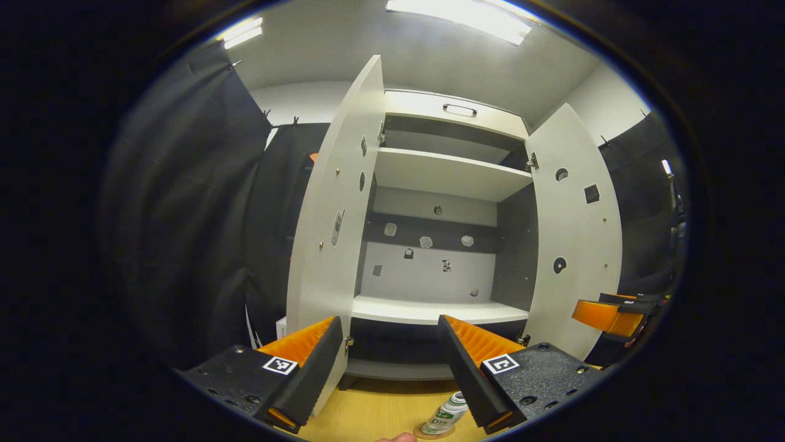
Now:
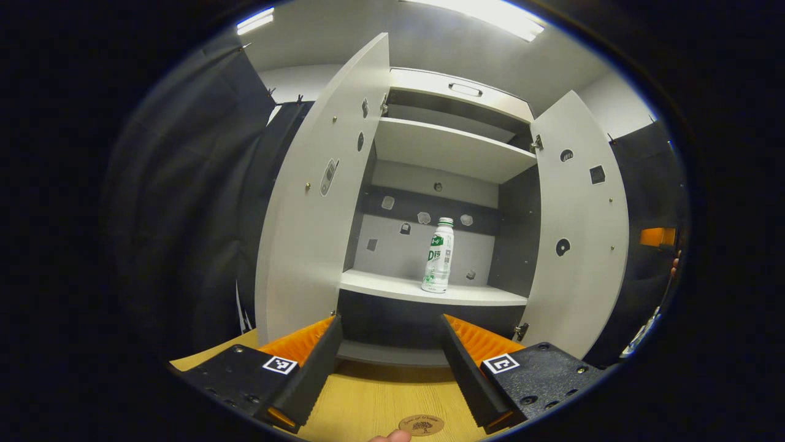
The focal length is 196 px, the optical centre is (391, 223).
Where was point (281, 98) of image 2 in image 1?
[277, 120]
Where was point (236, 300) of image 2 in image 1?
[246, 323]
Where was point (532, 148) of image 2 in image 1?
[528, 167]
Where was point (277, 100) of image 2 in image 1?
[273, 123]
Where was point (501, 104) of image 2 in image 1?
[496, 122]
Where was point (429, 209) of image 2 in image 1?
[430, 232]
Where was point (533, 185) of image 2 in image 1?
[530, 203]
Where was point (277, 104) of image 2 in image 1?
[273, 127]
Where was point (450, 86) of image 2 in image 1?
[444, 107]
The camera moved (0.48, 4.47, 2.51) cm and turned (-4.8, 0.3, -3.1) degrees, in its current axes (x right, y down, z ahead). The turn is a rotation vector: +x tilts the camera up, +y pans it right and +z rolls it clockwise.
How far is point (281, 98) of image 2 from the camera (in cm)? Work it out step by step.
Match in image 1: (277, 120)
Lens distortion: too large to triangulate
Depth ~ 102.0 cm
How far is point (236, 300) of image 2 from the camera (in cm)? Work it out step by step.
Match in image 1: (246, 323)
Lens distortion: too large to triangulate
Depth ~ 65.6 cm
